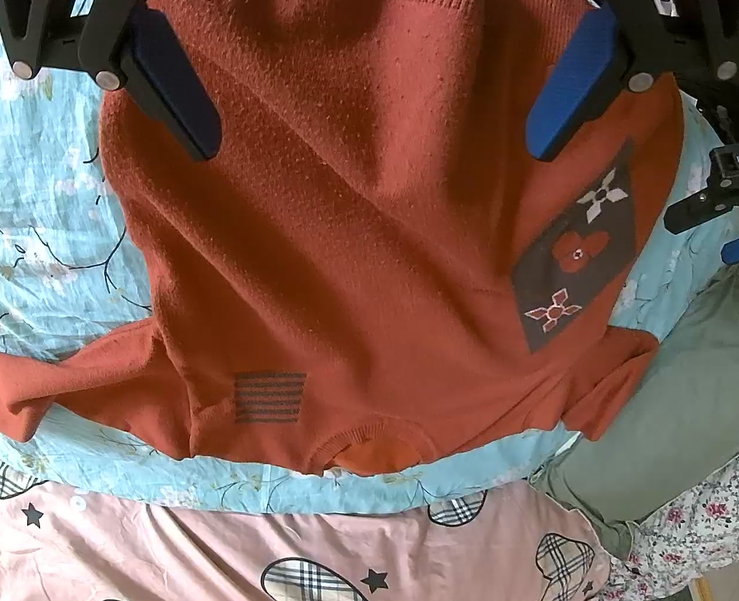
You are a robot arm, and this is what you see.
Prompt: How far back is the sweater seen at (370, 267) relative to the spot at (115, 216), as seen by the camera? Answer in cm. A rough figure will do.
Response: about 7 centimetres

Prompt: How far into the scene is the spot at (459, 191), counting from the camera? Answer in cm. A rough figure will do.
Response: about 19 centimetres

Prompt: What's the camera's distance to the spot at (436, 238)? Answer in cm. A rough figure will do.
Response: about 22 centimetres

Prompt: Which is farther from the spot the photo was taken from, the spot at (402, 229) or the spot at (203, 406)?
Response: the spot at (203, 406)

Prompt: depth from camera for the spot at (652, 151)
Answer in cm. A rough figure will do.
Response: about 22 centimetres

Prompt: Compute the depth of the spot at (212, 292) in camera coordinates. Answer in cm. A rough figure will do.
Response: about 23 centimetres

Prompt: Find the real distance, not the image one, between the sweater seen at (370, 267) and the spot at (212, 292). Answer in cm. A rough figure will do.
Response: about 11 centimetres

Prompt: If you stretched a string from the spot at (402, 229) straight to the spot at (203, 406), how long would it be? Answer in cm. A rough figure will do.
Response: about 25 centimetres

